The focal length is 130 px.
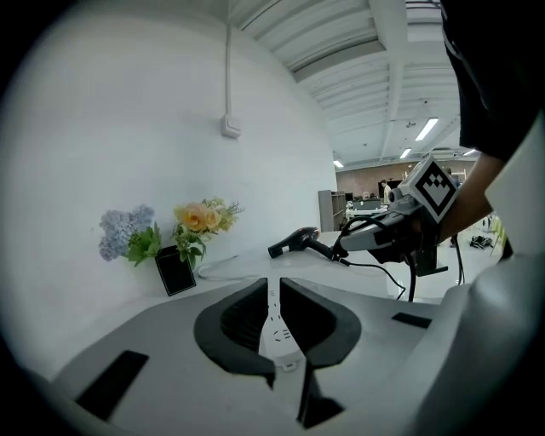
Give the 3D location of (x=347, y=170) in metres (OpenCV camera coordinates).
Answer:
(2.943, -1.807, 4.485)

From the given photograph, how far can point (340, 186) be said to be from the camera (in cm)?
467.2

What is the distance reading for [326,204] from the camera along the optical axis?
1.31 m

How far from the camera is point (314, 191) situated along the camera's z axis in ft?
4.17

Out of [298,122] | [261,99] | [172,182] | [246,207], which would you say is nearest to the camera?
[172,182]

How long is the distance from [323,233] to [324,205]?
61.9 centimetres

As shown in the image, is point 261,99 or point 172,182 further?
point 261,99

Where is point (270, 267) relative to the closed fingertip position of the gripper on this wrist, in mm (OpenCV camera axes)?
(-17, 128, 325)

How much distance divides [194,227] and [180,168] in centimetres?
31.0

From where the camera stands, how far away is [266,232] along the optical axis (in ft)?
2.35

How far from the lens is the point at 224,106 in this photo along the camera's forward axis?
496 millimetres

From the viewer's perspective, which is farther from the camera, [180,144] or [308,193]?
[308,193]

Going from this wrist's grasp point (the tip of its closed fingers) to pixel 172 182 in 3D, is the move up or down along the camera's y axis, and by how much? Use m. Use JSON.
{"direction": "up", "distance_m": 0.169}

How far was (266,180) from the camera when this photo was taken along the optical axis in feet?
2.37

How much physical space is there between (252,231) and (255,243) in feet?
0.21

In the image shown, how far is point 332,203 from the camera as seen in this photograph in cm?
131.9

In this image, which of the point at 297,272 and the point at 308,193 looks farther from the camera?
the point at 308,193

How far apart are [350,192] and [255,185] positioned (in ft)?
16.49

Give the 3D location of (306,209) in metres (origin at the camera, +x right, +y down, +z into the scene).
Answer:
(0.289, -0.058, 1.099)

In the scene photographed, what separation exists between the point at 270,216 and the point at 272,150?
1.394ft

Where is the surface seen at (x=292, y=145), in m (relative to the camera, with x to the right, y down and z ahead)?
(0.158, -0.580, 0.958)

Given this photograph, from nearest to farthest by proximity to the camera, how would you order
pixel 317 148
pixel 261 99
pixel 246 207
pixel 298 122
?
1. pixel 246 207
2. pixel 261 99
3. pixel 298 122
4. pixel 317 148

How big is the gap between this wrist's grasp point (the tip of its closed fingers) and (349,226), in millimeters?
158

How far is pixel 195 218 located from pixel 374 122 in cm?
370.5

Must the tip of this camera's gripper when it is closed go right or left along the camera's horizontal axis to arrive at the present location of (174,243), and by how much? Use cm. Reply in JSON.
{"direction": "left", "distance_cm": 34.3}

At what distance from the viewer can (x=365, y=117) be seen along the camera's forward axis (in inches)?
77.55

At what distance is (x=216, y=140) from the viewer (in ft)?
1.59
